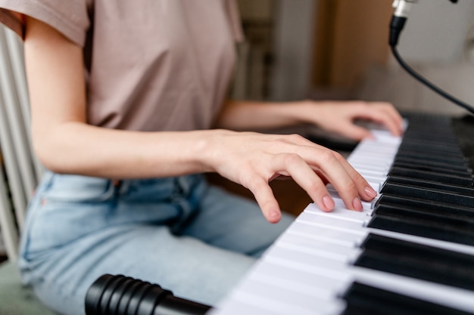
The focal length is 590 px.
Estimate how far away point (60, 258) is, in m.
0.686
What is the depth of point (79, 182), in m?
0.709
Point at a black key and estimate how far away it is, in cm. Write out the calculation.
Position in the image: (432, 176)
Opposite edges: (390, 171), (472, 181)
Apparent span = sqrt((472 - 390)^2 + (181 - 171)^2) = 83 px
Real span ≈ 8.0 cm
Distance from the camera = focal length * real span / apparent span = 590 * 8.0 / 83 = 56.9 cm
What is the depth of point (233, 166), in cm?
52.3
